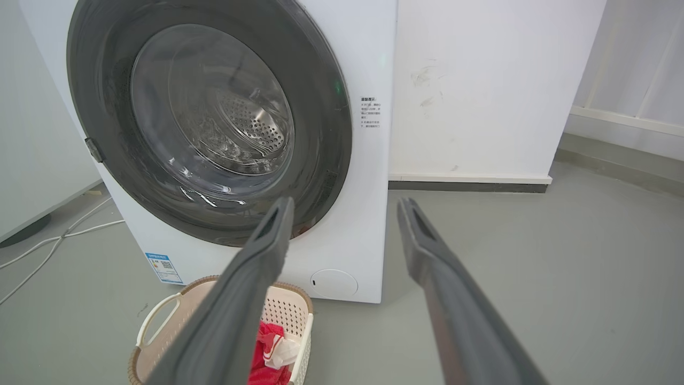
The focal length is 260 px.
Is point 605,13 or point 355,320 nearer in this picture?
point 355,320

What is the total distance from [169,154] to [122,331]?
1.602 feet

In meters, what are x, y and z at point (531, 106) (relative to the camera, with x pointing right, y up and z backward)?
(0.680, 0.291, -0.907)

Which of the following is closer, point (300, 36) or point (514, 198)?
point (300, 36)

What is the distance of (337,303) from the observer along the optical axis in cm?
68.1

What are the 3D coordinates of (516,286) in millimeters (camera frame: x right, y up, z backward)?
(480, -263, -697)

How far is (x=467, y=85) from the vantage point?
896 millimetres

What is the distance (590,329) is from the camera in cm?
57.9

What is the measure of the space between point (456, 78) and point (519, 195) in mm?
552

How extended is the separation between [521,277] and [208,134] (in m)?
0.873

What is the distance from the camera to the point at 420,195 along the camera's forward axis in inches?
42.73

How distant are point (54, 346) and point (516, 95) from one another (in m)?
1.526

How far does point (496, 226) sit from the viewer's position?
906 millimetres

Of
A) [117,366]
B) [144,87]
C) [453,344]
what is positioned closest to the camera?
[453,344]

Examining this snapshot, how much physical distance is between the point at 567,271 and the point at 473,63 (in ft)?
2.281

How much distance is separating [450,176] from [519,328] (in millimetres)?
606

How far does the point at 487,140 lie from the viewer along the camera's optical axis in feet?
3.220

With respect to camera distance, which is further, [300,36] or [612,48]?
[612,48]

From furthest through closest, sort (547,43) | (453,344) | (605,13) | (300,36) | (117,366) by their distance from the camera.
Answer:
(605,13), (547,43), (117,366), (300,36), (453,344)

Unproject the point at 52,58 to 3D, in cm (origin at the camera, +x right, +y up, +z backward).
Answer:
(-49.2, 22.6, -42.7)

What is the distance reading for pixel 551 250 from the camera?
0.799 metres

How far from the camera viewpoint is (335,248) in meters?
0.564

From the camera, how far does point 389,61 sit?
1.198 feet
